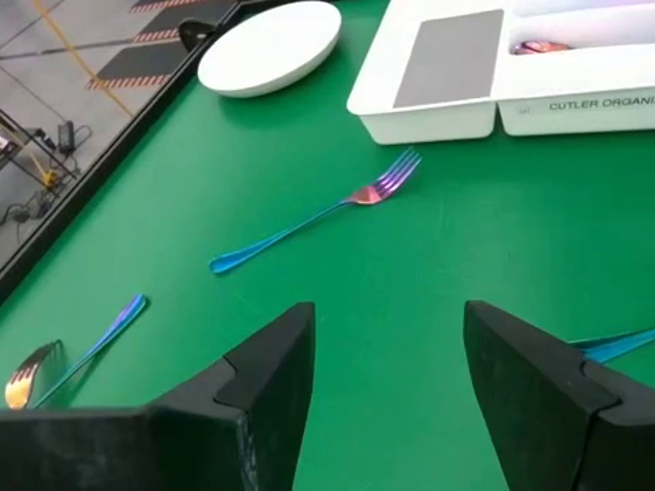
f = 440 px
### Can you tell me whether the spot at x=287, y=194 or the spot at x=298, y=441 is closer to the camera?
the spot at x=298, y=441

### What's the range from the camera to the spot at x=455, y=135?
15.1 in

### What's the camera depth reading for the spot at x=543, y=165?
13.5 in

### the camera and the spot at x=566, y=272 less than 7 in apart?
no

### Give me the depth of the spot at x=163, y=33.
149.6 in

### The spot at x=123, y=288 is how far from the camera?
16.8 in

